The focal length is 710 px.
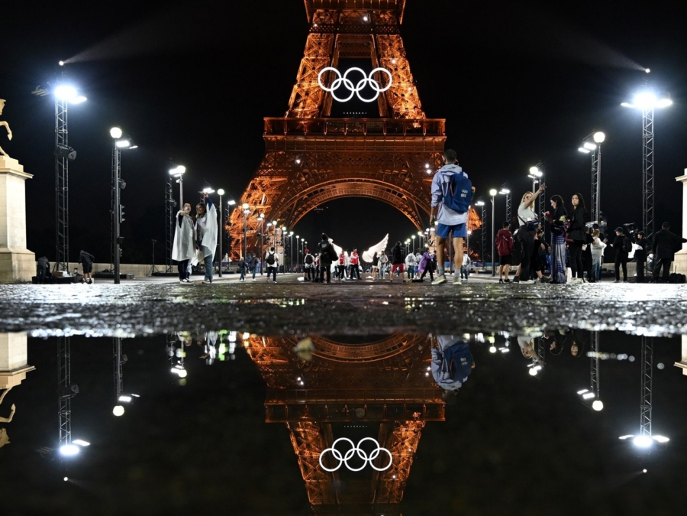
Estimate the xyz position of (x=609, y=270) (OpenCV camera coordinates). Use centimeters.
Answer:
(1418, 69, 3741)

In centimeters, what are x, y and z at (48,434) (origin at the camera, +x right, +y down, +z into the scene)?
(-52, 31, 125)

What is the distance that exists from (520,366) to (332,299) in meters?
4.62

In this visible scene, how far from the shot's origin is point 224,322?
4.07 metres

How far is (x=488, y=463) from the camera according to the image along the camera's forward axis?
3.65 ft

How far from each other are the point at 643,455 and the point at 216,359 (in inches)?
61.3

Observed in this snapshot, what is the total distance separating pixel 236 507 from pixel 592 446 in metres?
0.63

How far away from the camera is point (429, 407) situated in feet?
5.02

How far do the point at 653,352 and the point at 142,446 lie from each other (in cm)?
200

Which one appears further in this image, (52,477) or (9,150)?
(9,150)

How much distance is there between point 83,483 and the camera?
1035 millimetres

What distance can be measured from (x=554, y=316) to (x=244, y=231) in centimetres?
3969

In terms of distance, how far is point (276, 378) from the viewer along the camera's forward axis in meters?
1.95

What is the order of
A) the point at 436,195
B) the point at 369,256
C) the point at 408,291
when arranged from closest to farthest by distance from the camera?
the point at 408,291 → the point at 436,195 → the point at 369,256

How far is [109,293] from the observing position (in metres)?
8.78

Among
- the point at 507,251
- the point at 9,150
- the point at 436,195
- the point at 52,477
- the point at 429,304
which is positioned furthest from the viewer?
the point at 9,150

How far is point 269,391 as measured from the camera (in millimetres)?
1737

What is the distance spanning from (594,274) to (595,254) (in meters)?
0.54

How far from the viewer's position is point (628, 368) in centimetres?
216

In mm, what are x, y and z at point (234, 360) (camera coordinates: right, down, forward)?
(-363, 342, 2370)

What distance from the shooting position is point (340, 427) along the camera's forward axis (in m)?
1.40

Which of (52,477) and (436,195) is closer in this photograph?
(52,477)
